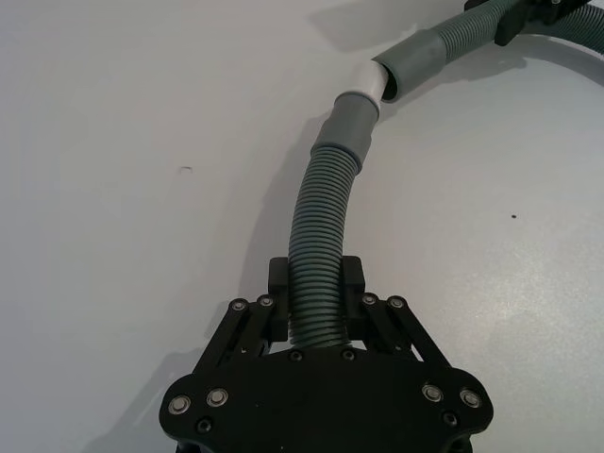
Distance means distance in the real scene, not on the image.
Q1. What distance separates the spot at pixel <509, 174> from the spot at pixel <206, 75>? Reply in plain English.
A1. My estimate is 20.6 cm.

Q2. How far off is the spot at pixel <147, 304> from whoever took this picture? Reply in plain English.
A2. Depth: 19.1 cm.

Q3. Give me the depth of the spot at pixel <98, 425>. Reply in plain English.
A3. The camera is 16.6 cm from the spot at pixel <98, 425>.

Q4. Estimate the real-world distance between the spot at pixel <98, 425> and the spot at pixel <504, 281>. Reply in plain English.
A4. Close to 20.6 cm.

